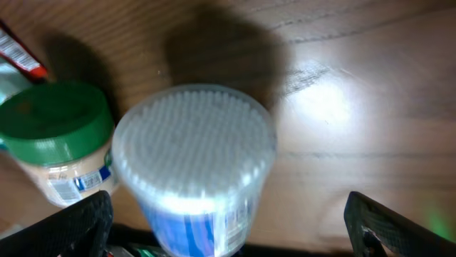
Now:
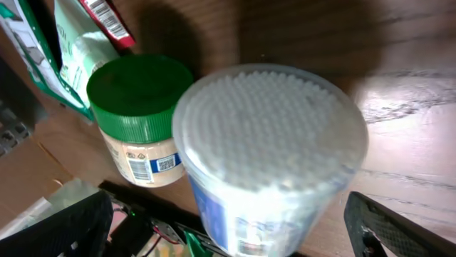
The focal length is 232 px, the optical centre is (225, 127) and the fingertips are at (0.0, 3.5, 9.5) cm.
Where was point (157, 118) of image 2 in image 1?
[76, 137]
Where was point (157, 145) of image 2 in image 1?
[79, 161]
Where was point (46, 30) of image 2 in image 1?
out of view
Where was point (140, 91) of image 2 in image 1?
[54, 116]
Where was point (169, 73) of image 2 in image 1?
[83, 96]
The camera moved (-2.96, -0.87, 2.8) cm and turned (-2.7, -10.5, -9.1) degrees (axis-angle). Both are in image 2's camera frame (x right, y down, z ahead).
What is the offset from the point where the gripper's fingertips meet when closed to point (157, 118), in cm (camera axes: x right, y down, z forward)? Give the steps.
Match in image 1: (76, 137)
Lens distortion: small, but the parallax is too slight for a reliable depth
Estimated depth ≈ 13.2 cm
Right of the camera = (x - centre x) × depth / focal length = (157 - 225) × 13.2 / 232 = -3.9 cm
Down from the camera = (y - centre y) × depth / focal length = (118 - 127) × 13.2 / 232 = -0.5 cm
From the fingertips = (right, down, depth) - fingertips = (-3.9, -0.5, 13.2) - (0.0, 3.5, 9.5) = (-3.9, -4.0, 3.7) cm
Is that point where the fingertips would close? no
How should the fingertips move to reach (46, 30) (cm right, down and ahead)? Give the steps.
Match in image 1: out of view, so can't triangulate
Estimated depth ≈ 22.5 cm
Right of the camera ≈ -17.6 cm
Down from the camera ≈ -9.5 cm
From the fingertips = (right, down, depth) - fingertips = (-17.6, -9.5, 22.5) - (0.0, 3.5, 9.5) = (-17.6, -13.0, 13.0) cm
Is that point where the fingertips would close? no
